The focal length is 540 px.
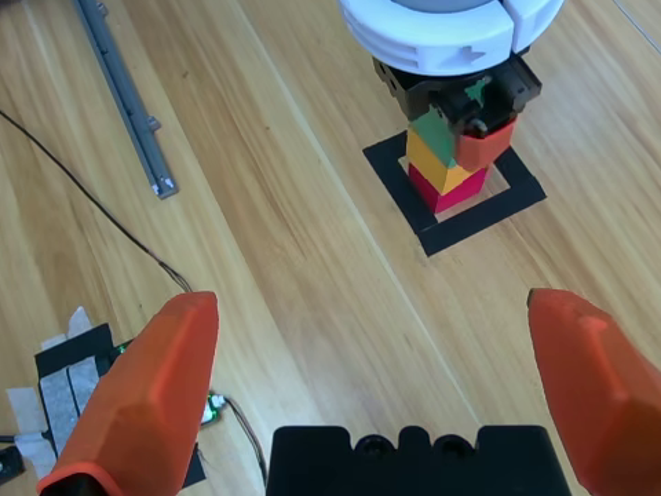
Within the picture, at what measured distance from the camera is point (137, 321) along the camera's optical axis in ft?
1.284

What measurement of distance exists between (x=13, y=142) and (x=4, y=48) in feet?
0.328

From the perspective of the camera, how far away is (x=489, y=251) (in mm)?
389

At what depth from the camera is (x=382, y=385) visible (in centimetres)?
36.1

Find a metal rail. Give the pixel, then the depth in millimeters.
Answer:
(119, 73), 460 millimeters

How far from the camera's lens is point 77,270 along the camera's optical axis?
410 millimetres

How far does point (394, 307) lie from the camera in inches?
14.94

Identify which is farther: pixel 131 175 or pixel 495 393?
pixel 131 175

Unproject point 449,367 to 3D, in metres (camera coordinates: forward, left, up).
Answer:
(0.361, -0.081, -0.081)

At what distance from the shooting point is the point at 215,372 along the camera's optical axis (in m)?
0.374

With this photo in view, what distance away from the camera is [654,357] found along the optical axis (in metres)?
0.351

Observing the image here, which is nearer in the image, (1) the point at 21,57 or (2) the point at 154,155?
(2) the point at 154,155

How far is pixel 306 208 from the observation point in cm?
41.3

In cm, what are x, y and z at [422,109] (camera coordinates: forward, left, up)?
(25.8, -4.4, 6.5)

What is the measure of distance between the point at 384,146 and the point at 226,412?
23.1cm

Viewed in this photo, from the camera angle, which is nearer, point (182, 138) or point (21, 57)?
point (182, 138)

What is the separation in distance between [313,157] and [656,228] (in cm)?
26.1

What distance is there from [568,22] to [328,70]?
0.679 ft
